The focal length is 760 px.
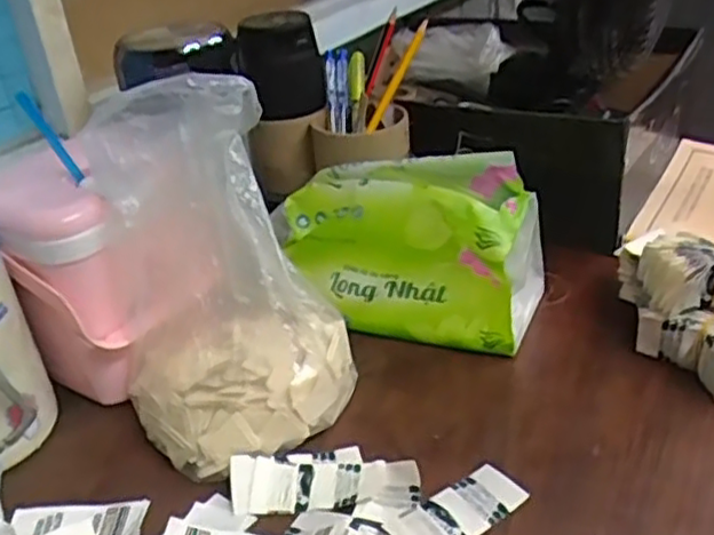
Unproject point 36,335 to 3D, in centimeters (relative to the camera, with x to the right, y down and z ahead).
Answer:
(-21.2, 4.5, 50.3)

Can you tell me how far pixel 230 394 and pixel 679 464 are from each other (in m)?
0.262

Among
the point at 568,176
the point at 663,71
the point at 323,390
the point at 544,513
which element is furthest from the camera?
the point at 663,71

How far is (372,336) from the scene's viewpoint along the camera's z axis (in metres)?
0.560

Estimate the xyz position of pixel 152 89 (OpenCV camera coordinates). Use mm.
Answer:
(-118, -103, 439)

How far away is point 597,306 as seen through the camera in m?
0.568

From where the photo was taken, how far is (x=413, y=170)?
548 millimetres

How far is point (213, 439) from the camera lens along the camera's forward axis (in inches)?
17.68

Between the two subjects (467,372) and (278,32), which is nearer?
(467,372)

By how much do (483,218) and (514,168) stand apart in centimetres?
5.1

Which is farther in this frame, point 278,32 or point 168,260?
point 278,32

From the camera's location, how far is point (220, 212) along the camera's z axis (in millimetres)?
458

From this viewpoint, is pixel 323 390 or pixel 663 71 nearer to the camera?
pixel 323 390

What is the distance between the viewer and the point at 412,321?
54.4 cm

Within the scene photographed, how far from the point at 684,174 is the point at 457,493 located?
0.444m

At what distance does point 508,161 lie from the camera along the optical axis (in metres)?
0.526

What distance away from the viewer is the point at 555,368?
0.515 m

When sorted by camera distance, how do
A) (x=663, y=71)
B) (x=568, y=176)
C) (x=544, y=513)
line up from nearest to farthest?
(x=544, y=513)
(x=568, y=176)
(x=663, y=71)

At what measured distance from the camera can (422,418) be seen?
485 millimetres

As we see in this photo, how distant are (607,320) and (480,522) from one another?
211 mm

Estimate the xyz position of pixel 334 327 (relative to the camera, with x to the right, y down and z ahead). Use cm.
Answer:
(-1.4, 3.9, 49.4)

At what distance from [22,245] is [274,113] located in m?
0.264

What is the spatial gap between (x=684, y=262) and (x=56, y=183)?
397 millimetres
